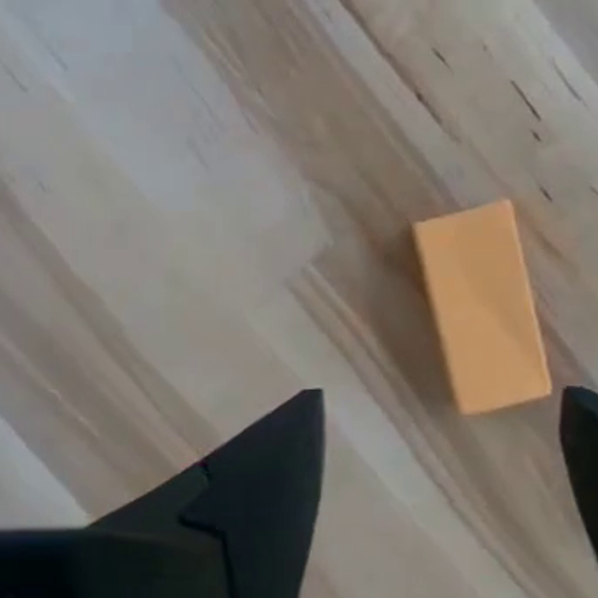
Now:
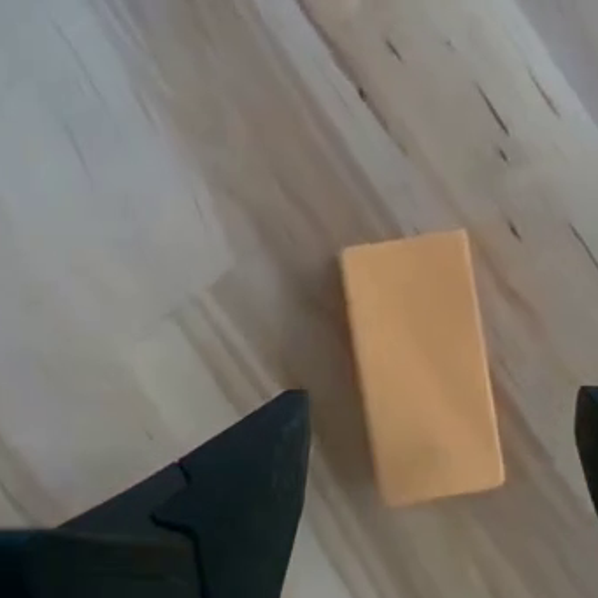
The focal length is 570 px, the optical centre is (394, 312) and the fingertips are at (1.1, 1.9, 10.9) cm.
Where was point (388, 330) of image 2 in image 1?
[456, 283]
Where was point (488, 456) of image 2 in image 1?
[537, 374]
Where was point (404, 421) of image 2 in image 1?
[470, 353]
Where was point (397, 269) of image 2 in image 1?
[458, 235]
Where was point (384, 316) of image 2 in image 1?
[453, 273]
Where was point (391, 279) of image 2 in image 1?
[455, 244]
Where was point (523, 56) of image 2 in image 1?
[547, 53]
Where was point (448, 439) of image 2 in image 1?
[504, 363]
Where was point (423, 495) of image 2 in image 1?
[488, 406]
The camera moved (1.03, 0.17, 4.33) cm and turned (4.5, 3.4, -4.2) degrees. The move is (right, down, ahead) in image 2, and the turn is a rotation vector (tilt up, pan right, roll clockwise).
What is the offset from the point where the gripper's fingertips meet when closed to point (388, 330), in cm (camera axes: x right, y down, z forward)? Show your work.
Match in image 1: (456, 283)
Lens distortion: small
With the camera's turn undone = (456, 283) rotated by (-4.5, -3.4, 4.2) degrees = (422, 331)
Parallax in x = 422 - 388 = 34 px
Pixels from centre = 422 - 394 = 28 px
Depth = (focal length · move right - pixels from centre · move ahead) / parallax = (570 · 1.03 - 28 · 4.33) / 34 = (587.1 - 121.24) / 34 = 465.86 / 34 = 13.7 cm
Right of the camera = (x - centre x) · depth / focal length = (388 - 394) · 13.7 / 570 = -0.1 cm
Down from the camera = (y - centre y) · depth / focal length = (330 - 312) · 13.7 / 570 = 0.4 cm
From the fingertips = (right, down, depth) - fingertips = (-0.1, 0.4, 13.7) - (1.1, 1.9, 10.9) = (-1.2, -1.5, 2.8) cm
Between the fingers? no
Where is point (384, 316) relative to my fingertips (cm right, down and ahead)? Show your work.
Match in image 1: (453, 273)
Lens distortion: small
With the camera's turn undone = (453, 273) rotated by (-4.5, -3.4, 4.2) degrees = (420, 321)
Parallax in x = 420 - 384 = 36 px
Pixels from centre = 420 - 394 = 26 px
Depth = (focal length · move right - pixels from centre · move ahead) / parallax = (570 · 1.03 - 26 · 4.33) / 36 = (587.1 - 112.58) / 36 = 474.52 / 36 = 13.2 cm
Right of the camera = (x - centre x) · depth / focal length = (384 - 394) · 13.2 / 570 = -0.2 cm
Down from the camera = (y - centre y) · depth / focal length = (316 - 312) · 13.2 / 570 = 0.1 cm
From the fingertips = (right, down, depth) - fingertips = (-0.2, 0.1, 13.2) - (1.1, 1.9, 10.9) = (-1.3, -1.8, 2.3) cm
Between the fingers? no
